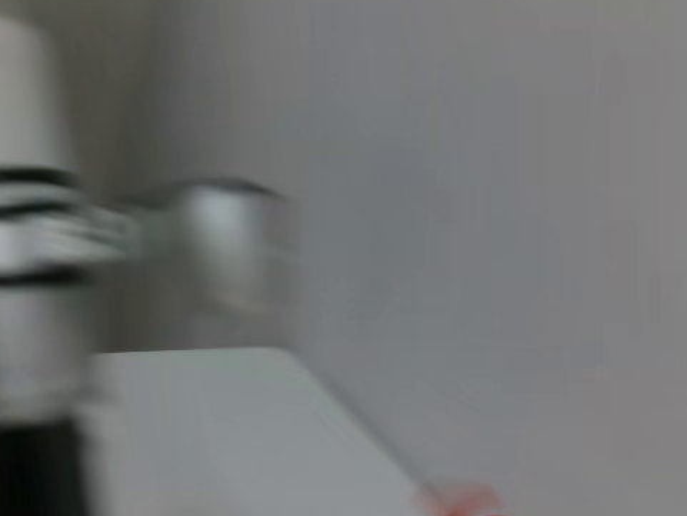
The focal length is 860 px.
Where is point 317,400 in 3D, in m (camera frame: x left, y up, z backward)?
(0.022, -0.122, -0.739)

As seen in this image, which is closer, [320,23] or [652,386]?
[652,386]

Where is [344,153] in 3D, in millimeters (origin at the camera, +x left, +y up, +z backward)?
(-1, 84, -697)

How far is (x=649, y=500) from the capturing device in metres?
0.484

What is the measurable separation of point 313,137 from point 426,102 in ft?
0.482

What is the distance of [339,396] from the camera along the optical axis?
28.64 inches

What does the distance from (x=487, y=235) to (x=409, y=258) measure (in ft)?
0.273

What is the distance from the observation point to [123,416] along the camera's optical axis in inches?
25.69

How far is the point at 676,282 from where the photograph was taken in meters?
0.461

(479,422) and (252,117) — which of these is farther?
(252,117)

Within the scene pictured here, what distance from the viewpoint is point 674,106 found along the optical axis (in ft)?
1.479

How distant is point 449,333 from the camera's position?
0.608m

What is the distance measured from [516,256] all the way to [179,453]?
0.910 feet

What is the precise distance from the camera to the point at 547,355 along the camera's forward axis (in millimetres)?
536

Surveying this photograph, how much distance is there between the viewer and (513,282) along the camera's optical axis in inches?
21.85

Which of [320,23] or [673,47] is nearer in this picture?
[673,47]

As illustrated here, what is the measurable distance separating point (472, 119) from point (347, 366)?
242mm

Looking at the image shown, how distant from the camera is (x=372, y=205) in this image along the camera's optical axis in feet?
2.208

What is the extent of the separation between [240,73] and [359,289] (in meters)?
0.266

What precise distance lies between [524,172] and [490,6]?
10.8 cm

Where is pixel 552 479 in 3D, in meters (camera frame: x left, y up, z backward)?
(-0.127, -0.136, -0.537)
